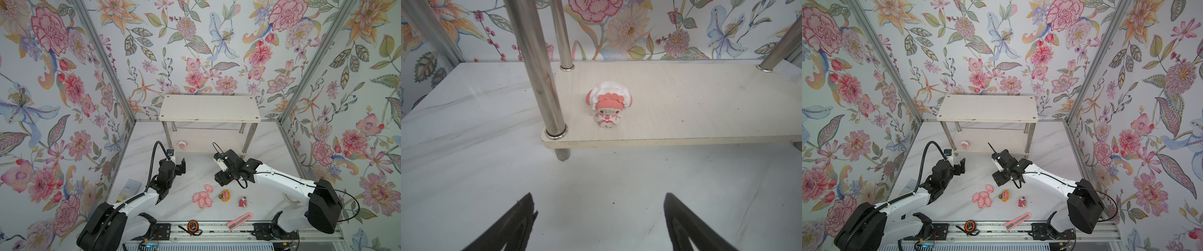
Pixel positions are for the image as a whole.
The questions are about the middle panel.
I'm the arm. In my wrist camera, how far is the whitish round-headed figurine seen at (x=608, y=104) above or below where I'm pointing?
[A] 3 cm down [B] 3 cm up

[B]

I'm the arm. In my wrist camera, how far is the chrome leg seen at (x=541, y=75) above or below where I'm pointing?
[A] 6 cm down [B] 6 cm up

[B]

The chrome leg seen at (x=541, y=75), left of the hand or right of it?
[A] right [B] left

[B]

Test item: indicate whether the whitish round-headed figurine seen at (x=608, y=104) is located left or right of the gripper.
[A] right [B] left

[A]

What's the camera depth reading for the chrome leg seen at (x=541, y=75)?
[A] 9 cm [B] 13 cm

[B]

